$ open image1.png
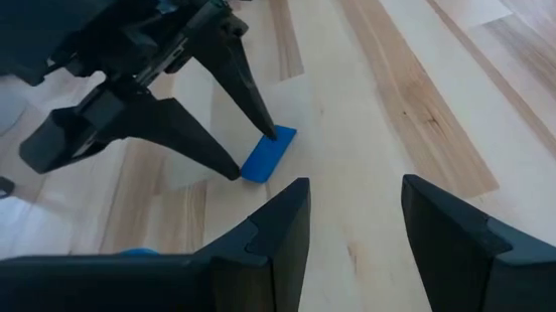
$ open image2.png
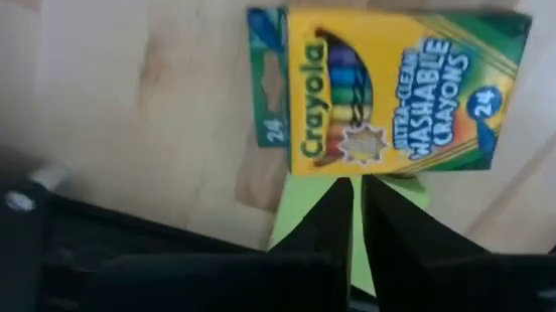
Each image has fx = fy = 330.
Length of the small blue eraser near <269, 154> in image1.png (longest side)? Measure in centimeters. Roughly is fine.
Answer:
approx. 5 cm
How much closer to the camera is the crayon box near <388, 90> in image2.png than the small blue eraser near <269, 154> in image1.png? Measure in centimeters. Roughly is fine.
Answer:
9 cm
